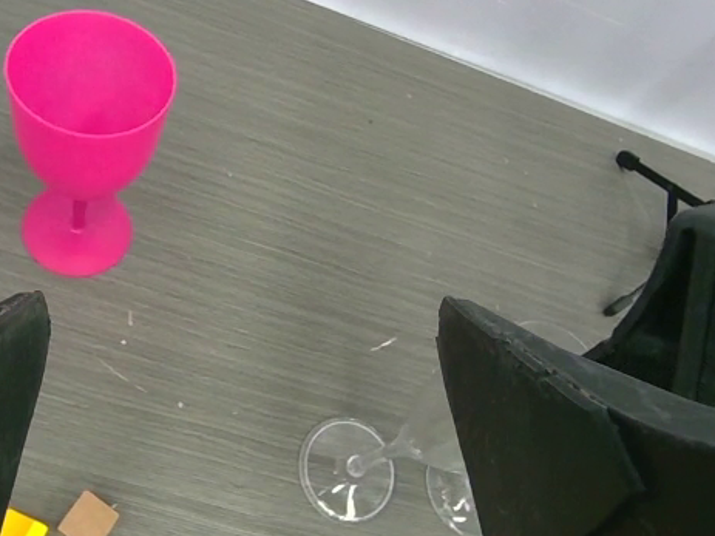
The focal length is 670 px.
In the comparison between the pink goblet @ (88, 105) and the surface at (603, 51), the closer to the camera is the pink goblet @ (88, 105).
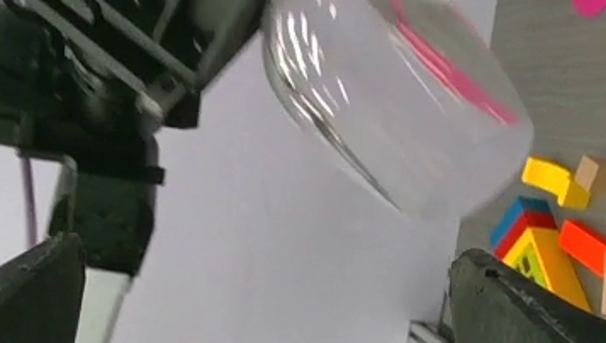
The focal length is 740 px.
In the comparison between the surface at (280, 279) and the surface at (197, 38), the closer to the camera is the surface at (197, 38).
